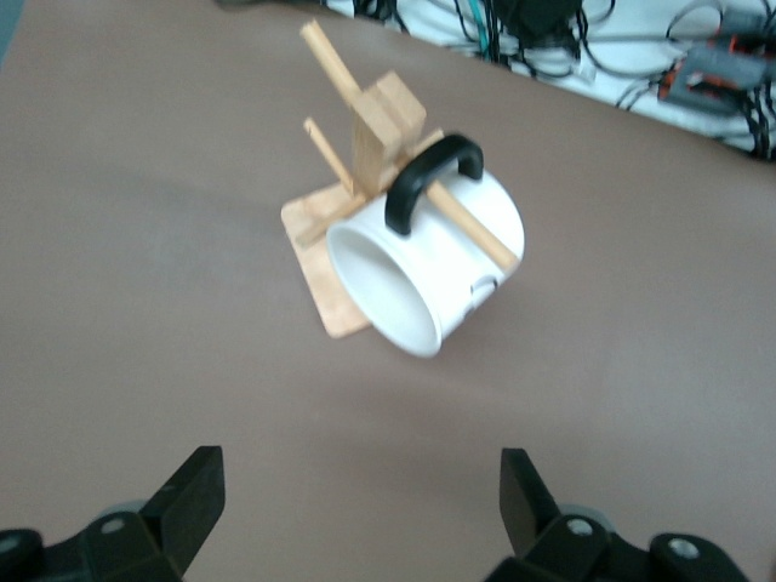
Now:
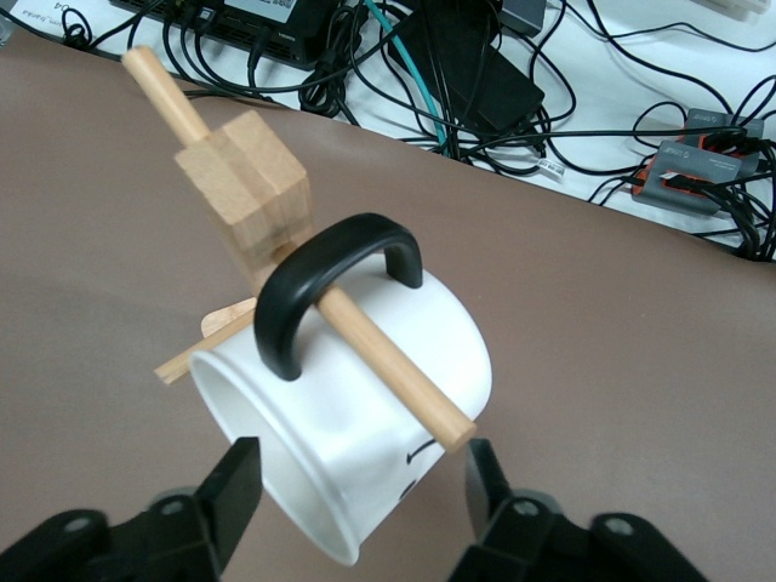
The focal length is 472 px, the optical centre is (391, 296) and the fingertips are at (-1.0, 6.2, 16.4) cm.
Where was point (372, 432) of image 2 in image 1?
[455, 267]
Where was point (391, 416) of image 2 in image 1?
[467, 257]
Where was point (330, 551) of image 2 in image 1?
[418, 349]
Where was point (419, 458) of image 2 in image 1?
[478, 292]
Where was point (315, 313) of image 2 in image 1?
[423, 196]
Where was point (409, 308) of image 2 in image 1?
[473, 193]
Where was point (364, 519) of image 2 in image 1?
[445, 322]
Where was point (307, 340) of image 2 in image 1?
[413, 213]
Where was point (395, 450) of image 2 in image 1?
[466, 282]
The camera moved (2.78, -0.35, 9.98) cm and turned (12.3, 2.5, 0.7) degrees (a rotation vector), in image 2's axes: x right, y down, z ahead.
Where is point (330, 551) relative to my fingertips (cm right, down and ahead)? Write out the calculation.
Match in image 1: (418, 349)
Lens distortion: small
With the camera's turn undone = (418, 349) rotated by (-12.3, -2.5, -0.7) degrees = (399, 455)
Parallax in y = 455 − 551 = -96 px
Pixels from centre = 455 − 296 = 159 px
Depth = (focal length × move down − pixels from centre × move ahead) ÷ parallax = (472 × (-0.35) − 159 × 9.98) ÷ (-96) = (-165.2 − 1586.82) ÷ (-96) = -1752.02 ÷ (-96) = 18.3 cm
Right of the camera = (x − centre x) × depth ÷ focal length = (330 − 391) × 18.3 ÷ 472 = -2.4 cm
Down from the camera = (y − centre y) × depth ÷ focal length = (551 − 296) × 18.3 ÷ 472 = 9.9 cm
Offset = (right, down, depth) − fingertips = (-2.4, 9.9, 18.3) − (-1.0, 6.2, 16.4) = (-1.4, 3.7, 1.9) cm
Between the fingers? no
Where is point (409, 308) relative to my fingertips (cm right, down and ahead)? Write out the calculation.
Match in image 1: (473, 193)
Lens distortion: small
With the camera's turn undone = (473, 193) rotated by (-12.3, -2.5, -0.7) degrees = (450, 295)
Parallax in x = 450 − 409 = 41 px
Pixels from centre = 450 − 391 = 59 px
Depth = (focal length × move right − pixels from centre × move ahead) ÷ parallax = (472 × 2.78 − 59 × 9.98) ÷ 41 = (1312.16 − 588.82) ÷ 41 = 723.34 ÷ 41 = 17.6 cm
Right of the camera = (x − centre x) × depth ÷ focal length = (409 − 391) × 17.6 ÷ 472 = 0.7 cm
Down from the camera = (y − centre y) × depth ÷ focal length = (308 − 296) × 17.6 ÷ 472 = 0.4 cm
Offset = (right, down, depth) − fingertips = (0.7, 0.4, 17.6) − (-1.0, 6.2, 16.4) = (1.7, -5.8, 1.2) cm
Between the fingers? no
